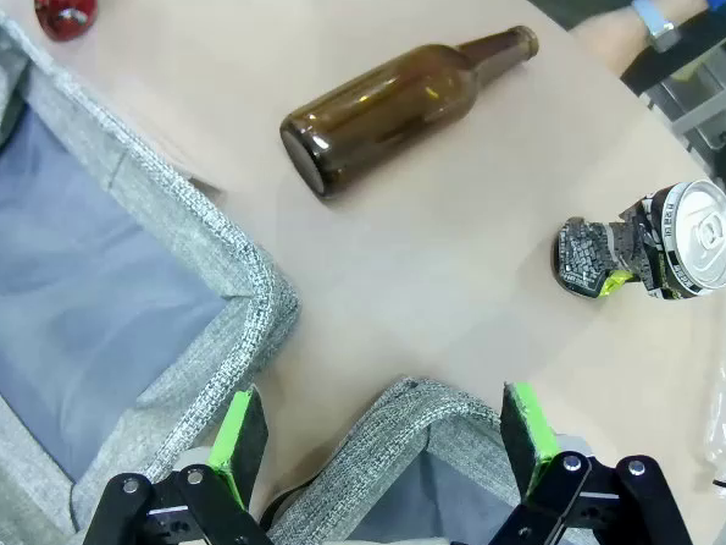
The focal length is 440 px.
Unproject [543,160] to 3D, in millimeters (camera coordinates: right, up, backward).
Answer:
(131, 82, -296)

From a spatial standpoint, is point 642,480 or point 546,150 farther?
point 546,150

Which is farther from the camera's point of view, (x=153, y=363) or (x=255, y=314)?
(x=153, y=363)

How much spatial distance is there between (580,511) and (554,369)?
0.204m

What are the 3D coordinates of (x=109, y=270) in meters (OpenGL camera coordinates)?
(-0.153, 0.002, -0.237)

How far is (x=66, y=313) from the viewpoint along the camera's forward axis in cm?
22.8

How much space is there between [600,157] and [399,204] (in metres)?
0.173

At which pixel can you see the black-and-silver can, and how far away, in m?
(646, 257), 0.199 m

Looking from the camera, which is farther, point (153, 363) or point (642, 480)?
point (153, 363)

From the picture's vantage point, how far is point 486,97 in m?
0.298

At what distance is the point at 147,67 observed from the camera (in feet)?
0.880

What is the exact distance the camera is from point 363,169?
0.246 metres

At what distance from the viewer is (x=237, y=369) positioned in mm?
146

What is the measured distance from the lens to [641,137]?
1.038ft

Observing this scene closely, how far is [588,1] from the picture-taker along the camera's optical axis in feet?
1.124

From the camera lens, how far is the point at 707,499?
276 mm

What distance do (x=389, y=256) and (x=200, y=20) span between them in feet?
0.742

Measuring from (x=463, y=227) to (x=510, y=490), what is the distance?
0.171 metres

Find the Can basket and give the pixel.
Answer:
[345,460]
